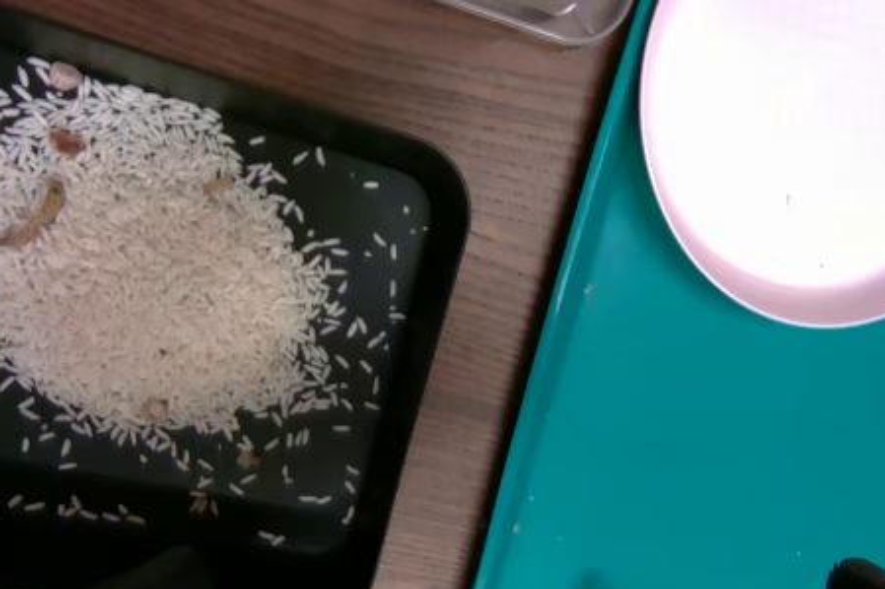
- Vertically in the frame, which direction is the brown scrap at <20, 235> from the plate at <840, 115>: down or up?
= down
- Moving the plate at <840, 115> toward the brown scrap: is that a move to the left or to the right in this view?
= left
